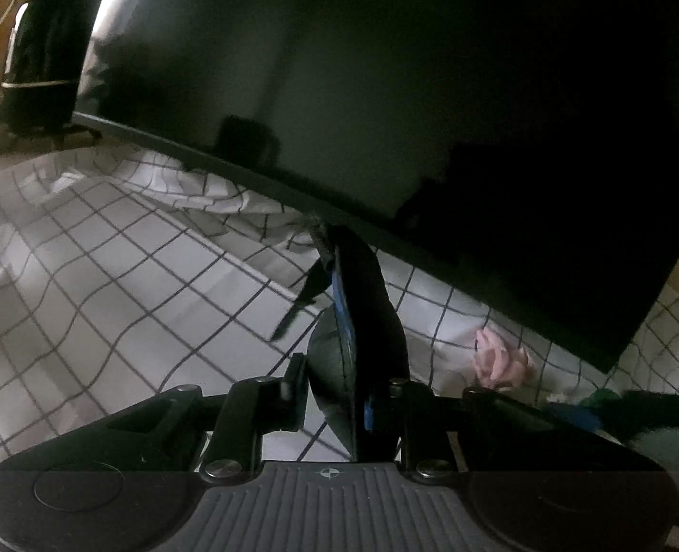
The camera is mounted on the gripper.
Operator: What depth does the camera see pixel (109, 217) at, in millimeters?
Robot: Roughly 278 millimeters from the viewpoint.
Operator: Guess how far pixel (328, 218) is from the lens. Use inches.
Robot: Somewhere near 12.3 inches.
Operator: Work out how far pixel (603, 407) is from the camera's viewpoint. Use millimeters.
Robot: Estimated at 228 millimeters.
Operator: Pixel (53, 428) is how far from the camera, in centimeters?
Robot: I'd say 14.9 centimeters.
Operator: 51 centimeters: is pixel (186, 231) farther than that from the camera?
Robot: No.
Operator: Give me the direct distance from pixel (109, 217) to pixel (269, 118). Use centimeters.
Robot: About 17.4 centimeters, straight-line.
